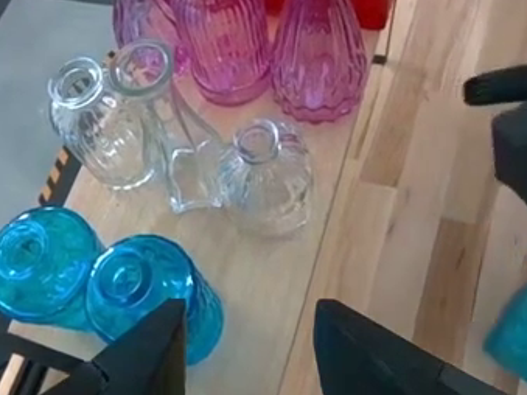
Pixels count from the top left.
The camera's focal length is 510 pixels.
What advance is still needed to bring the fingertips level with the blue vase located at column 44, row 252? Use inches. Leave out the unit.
6.3

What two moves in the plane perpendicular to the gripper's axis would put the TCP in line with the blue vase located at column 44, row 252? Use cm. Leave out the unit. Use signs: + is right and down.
(-10.3, 4.8)

